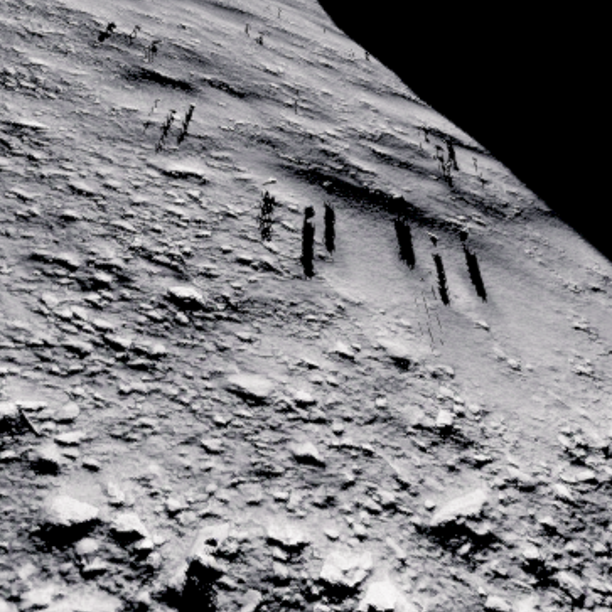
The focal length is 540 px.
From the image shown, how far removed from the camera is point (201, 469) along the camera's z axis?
1.07m

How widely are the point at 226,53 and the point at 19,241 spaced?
298 centimetres

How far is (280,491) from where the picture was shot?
3.55 feet

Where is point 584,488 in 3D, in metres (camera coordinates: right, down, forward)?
(0.72, 0.46, 1.38)

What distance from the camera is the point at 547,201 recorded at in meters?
3.68

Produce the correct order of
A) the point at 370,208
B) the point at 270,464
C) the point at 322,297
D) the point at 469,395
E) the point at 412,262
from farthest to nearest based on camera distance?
the point at 370,208 → the point at 412,262 → the point at 322,297 → the point at 469,395 → the point at 270,464

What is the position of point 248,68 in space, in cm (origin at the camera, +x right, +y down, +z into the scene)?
(-40, -170, 377)

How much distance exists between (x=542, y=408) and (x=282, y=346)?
0.82 m

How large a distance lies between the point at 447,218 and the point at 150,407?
6.67 feet

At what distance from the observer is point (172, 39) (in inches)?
145

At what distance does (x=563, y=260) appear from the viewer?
284 centimetres

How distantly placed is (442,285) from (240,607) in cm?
146

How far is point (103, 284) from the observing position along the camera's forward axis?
56.1 inches

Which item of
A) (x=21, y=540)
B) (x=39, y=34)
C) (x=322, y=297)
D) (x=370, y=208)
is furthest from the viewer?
(x=39, y=34)

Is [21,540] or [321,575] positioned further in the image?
[321,575]

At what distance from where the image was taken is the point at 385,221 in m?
2.43

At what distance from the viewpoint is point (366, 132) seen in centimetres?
350

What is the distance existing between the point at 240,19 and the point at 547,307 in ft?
14.7

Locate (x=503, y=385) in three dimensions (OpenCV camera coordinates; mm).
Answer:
(613, 238, 1643)

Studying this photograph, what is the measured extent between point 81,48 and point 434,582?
3.05 meters

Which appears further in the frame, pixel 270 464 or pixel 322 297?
pixel 322 297

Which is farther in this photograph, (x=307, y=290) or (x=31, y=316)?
(x=307, y=290)

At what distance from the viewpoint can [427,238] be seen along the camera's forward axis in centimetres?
243
